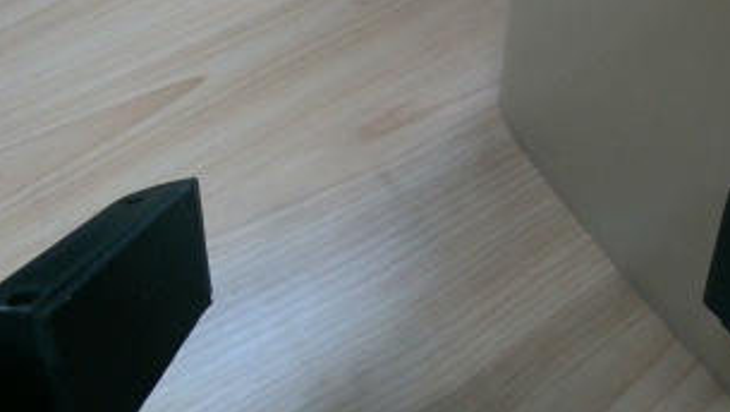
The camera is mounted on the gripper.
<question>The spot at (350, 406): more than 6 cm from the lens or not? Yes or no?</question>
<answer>Yes</answer>
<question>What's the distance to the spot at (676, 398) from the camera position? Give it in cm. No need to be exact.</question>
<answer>Around 12 cm</answer>
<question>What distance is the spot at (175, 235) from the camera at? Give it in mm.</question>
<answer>Around 83 mm</answer>
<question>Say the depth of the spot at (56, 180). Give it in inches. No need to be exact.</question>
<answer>Around 7 in</answer>
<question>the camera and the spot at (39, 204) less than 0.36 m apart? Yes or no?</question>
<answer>Yes</answer>
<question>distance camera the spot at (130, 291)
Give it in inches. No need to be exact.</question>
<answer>Around 3 in</answer>
